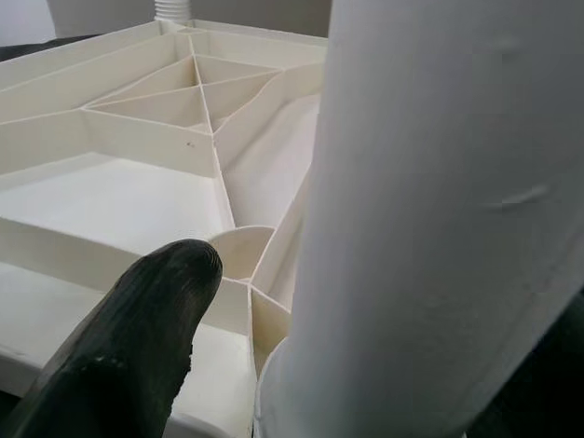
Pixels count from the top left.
| measured depth of the spot at (140, 340) | 6.2 centimetres |
| sensor-to-spot at (295, 340) distance | 6.6 centimetres |
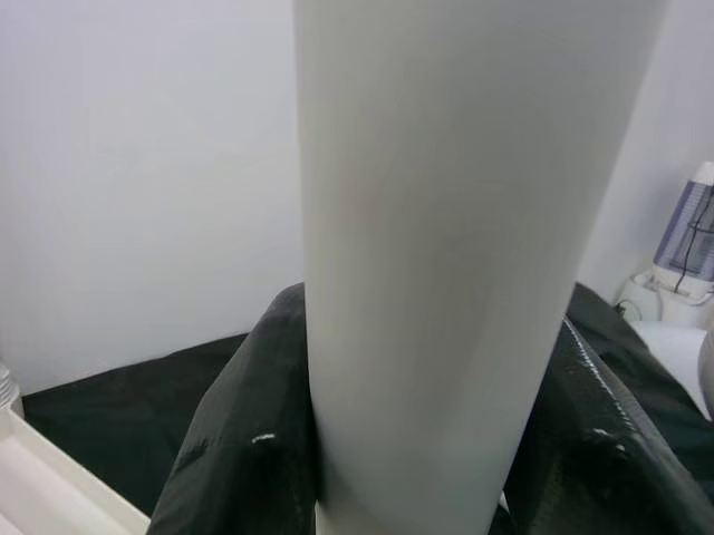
| measured depth of the spot at (56, 496) | 35.4 centimetres |
| sensor-to-spot at (476, 68) distance | 4.8 centimetres |
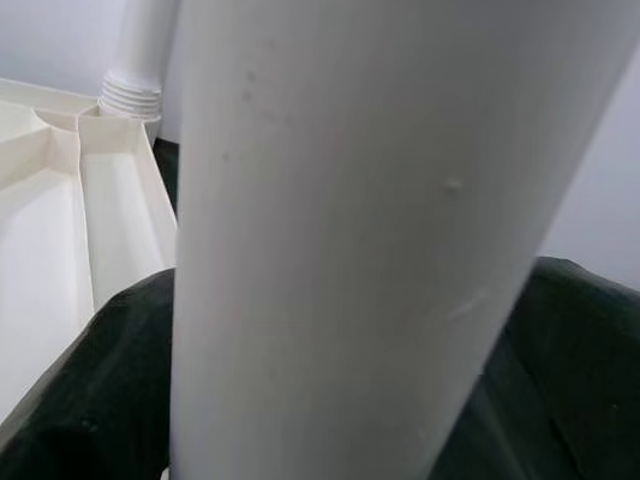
| measured depth of the spot at (214, 421) | 6.0 centimetres |
| sensor-to-spot at (78, 113) distance | 40.8 centimetres |
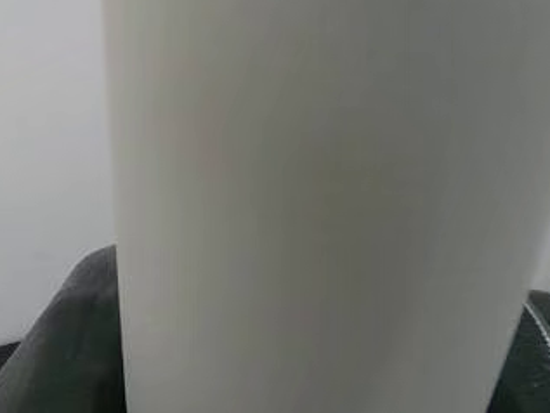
| measured depth of the leg seen at (323, 240) | 5.7 centimetres |
| sensor-to-spot at (207, 82) distance | 5.6 centimetres |
